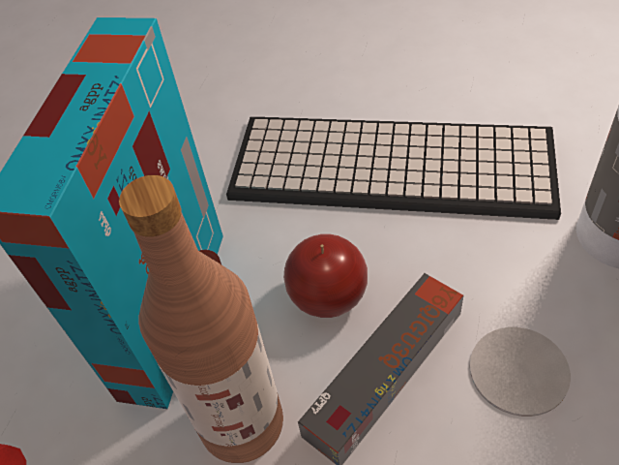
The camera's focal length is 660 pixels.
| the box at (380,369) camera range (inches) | 22 |
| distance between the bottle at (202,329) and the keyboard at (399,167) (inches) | 15 |
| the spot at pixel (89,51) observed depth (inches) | 19 |
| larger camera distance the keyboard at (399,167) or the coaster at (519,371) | keyboard |
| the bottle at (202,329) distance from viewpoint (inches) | 16 |
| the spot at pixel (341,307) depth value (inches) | 24 |
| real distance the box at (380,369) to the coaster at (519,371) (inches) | 5 |
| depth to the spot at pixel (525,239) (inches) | 27 |
